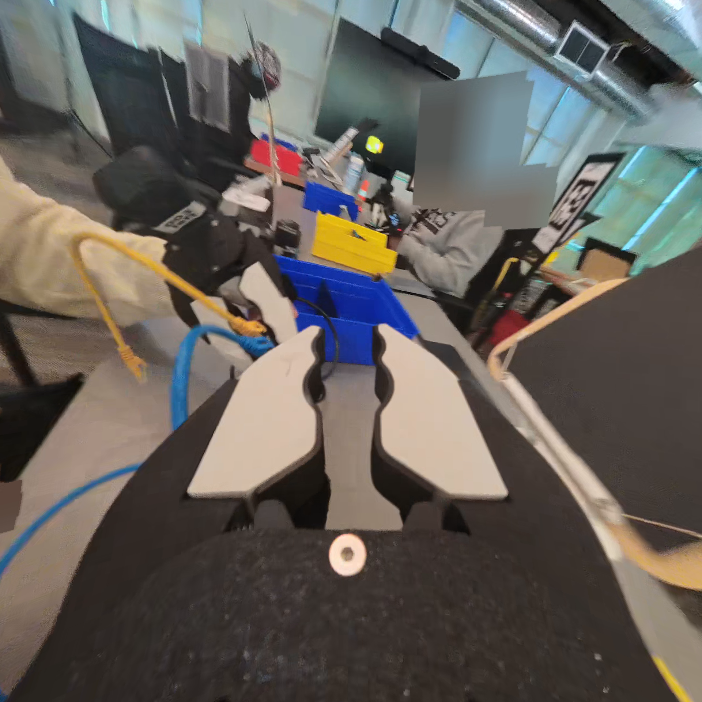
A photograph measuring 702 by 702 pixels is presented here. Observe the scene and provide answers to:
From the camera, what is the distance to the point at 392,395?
0.289ft

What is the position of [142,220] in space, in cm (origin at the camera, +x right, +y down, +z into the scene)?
(-14.7, -9.2, 20.7)

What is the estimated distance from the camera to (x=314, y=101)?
156.46 inches

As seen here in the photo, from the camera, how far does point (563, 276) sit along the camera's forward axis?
2.55 metres

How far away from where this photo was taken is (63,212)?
13.40 inches

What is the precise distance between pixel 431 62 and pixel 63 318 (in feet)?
13.32

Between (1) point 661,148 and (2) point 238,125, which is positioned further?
(1) point 661,148

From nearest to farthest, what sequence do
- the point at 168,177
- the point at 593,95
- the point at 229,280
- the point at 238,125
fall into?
the point at 168,177 < the point at 229,280 < the point at 238,125 < the point at 593,95

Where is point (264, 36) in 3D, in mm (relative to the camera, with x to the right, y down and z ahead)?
(-1032, -3741, 3502)

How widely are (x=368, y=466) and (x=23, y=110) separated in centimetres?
471.1

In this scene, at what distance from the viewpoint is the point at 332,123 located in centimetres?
320.5

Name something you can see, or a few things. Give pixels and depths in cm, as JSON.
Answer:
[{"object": "blue bin", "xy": [353, 304], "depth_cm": 69.7}]

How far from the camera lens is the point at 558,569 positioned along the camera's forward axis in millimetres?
51

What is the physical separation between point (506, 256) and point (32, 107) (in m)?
4.65

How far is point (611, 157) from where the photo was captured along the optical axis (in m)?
0.83

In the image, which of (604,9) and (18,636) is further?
(604,9)

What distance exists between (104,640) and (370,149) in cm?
409.6

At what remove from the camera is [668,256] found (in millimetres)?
4853
